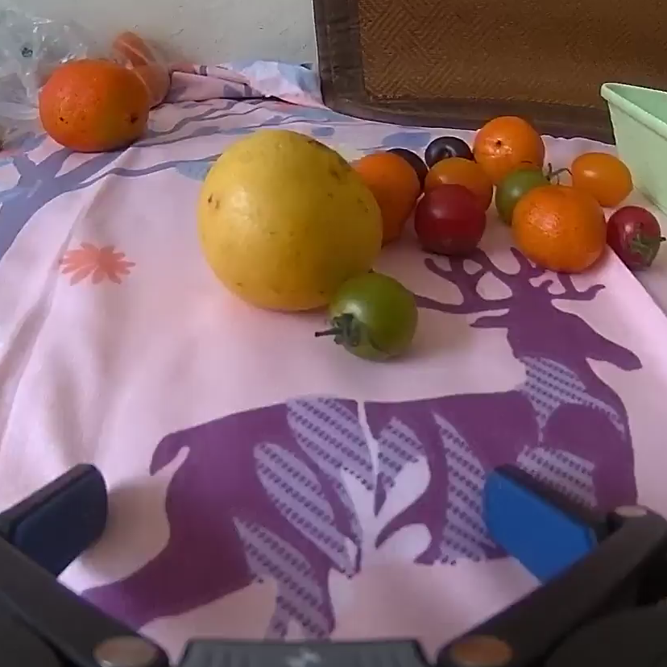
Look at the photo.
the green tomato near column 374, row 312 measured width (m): 0.028
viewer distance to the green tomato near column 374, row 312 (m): 0.182
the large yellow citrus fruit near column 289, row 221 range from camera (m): 0.185
